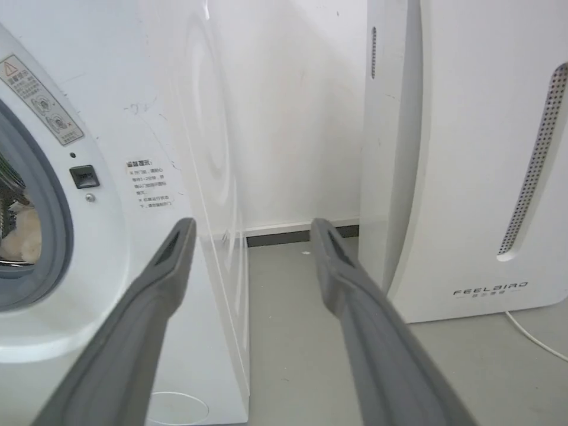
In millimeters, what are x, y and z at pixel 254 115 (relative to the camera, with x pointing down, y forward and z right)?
(-250, 737, -77)

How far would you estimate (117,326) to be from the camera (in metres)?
0.06

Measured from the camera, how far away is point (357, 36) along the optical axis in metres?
0.67

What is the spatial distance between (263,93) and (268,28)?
0.453ft

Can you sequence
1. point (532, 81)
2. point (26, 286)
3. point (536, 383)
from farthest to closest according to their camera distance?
point (536, 383)
point (532, 81)
point (26, 286)

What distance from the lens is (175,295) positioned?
0.265ft

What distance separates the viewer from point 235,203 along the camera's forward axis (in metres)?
0.69

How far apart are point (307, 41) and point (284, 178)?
0.34 metres

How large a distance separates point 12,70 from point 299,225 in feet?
2.56

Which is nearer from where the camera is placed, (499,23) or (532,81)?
(499,23)

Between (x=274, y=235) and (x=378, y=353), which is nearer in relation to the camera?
(x=378, y=353)

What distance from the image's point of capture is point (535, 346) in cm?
60.2

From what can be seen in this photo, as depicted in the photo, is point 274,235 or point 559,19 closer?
point 559,19

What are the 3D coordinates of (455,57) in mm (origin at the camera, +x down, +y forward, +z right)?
(-194, 381, 213)

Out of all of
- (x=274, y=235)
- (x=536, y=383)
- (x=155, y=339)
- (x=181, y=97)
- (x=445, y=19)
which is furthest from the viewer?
(x=274, y=235)

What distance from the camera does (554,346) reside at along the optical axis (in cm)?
59.4

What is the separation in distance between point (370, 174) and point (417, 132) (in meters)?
0.15

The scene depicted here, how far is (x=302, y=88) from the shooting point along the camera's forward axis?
28.20 inches

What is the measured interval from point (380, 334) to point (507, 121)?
47.6 centimetres

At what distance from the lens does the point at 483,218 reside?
0.51m

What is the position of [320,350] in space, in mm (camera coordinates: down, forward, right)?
(292, 628, 77)

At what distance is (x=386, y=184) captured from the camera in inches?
21.27

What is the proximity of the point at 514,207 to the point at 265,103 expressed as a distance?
54.1 cm
